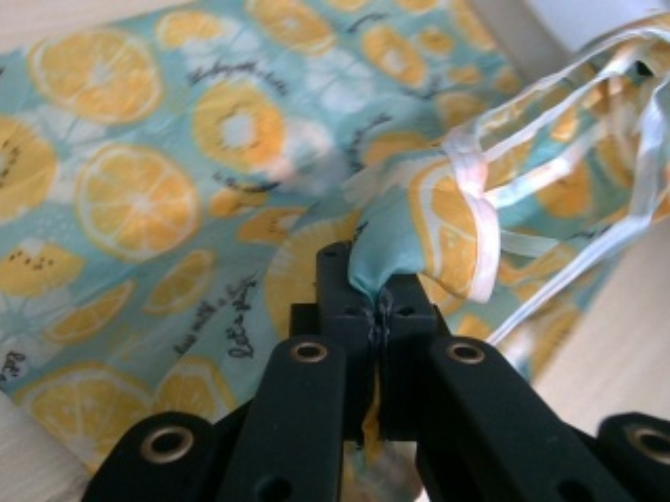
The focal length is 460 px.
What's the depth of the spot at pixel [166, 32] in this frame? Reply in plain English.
Roughly 0.232 m.
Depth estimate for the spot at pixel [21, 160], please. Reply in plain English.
About 0.180 m.
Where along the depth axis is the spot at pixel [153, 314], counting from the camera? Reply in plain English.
The depth is 0.173 m.
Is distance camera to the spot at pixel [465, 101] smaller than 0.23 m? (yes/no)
no
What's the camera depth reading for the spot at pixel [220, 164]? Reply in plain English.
I'd say 0.215 m.
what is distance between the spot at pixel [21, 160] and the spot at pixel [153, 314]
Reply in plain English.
That's roughly 0.085 m.
